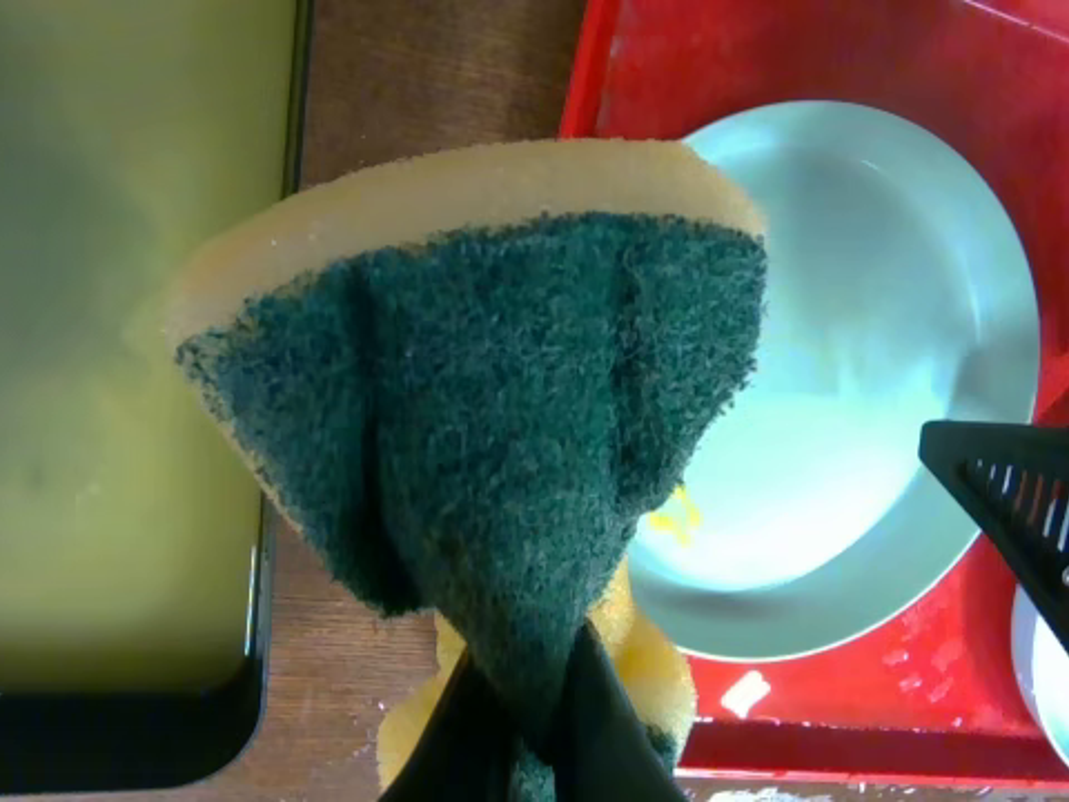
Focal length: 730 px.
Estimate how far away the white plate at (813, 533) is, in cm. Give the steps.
Physical size ~ 19.2 cm
Edges: (807, 654), (883, 112)
Size in the image = sqrt((883 - 807)**2 + (654 - 112)**2) = 547 px
Distance from the camera = focal length * physical size / size in the image = 730 * 19.2 / 547 = 25.6 cm
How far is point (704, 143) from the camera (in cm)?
22.8
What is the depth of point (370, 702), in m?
0.249
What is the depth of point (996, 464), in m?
0.214
